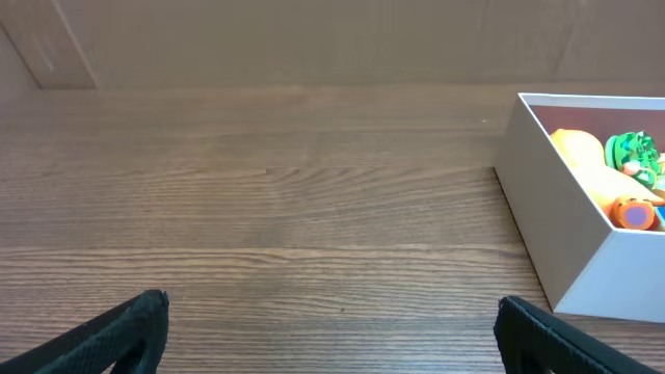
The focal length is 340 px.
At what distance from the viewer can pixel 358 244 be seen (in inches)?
12.30

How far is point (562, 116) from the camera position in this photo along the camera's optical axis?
347 millimetres

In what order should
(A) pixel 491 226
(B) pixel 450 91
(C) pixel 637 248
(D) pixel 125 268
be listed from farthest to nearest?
(B) pixel 450 91, (A) pixel 491 226, (D) pixel 125 268, (C) pixel 637 248

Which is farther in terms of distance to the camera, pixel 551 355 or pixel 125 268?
pixel 125 268

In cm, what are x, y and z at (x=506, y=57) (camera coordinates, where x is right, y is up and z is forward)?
(29.2, 22.2, 56.8)

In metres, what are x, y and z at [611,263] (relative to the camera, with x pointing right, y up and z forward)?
(0.176, -0.048, 0.212)

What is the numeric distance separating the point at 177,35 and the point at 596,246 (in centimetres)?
61.5

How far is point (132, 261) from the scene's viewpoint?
30.2cm

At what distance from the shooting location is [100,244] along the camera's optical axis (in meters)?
0.318

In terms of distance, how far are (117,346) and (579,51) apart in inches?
28.34

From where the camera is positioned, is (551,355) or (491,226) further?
(491,226)

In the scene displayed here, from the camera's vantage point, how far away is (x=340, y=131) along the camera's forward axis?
47.2cm

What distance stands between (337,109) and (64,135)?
15.61 inches

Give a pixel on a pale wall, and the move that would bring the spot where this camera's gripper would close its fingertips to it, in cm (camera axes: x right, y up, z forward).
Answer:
(313, 43), offset (-3.4, 27.3, 45.9)

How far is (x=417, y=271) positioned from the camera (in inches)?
11.32

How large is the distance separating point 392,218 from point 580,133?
203mm

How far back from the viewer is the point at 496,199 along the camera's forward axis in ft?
1.167

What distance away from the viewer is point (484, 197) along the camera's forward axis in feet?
1.178
